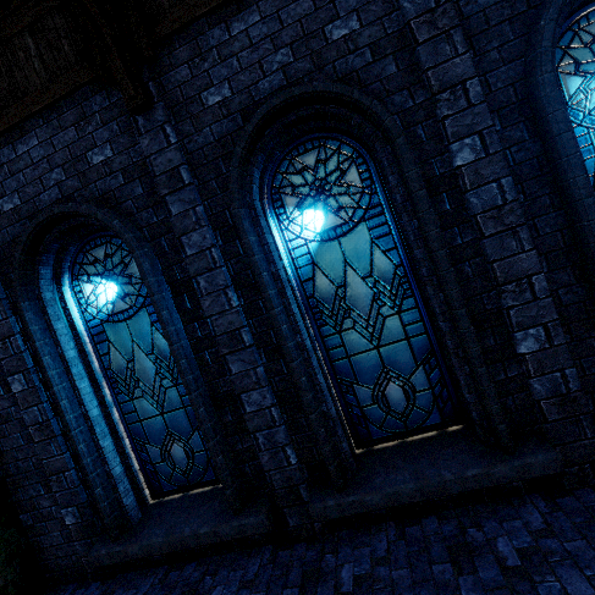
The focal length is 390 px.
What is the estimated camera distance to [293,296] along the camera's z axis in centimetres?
465

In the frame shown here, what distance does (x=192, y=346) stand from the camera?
4597 mm

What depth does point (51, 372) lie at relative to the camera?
4.65m

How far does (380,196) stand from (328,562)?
13.2 feet

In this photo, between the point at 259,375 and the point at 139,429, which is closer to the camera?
the point at 259,375

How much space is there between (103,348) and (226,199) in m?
2.75

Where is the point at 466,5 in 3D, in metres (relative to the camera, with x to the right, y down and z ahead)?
(1.56, -2.72, 3.84)

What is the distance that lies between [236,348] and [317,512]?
1968mm

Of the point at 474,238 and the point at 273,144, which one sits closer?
the point at 474,238

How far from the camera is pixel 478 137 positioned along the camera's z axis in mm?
3875

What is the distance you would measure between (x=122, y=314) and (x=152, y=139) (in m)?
2.27

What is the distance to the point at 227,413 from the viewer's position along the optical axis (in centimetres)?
462

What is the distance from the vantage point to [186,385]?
4359 millimetres

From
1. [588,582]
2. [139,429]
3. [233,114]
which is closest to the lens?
[588,582]

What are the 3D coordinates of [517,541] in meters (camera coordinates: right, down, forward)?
(2.00, 2.24, 3.67)

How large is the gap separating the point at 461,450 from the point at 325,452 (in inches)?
56.1

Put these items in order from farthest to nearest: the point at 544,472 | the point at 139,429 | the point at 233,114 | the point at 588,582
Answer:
1. the point at 139,429
2. the point at 233,114
3. the point at 544,472
4. the point at 588,582

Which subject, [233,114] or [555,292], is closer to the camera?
[555,292]

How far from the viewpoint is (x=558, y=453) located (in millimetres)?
4062

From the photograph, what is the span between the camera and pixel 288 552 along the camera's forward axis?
448cm

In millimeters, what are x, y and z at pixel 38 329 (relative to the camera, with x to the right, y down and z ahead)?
(-3251, 398, 4674)

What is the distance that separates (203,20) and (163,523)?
19.3 ft

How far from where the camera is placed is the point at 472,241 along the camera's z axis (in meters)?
4.04
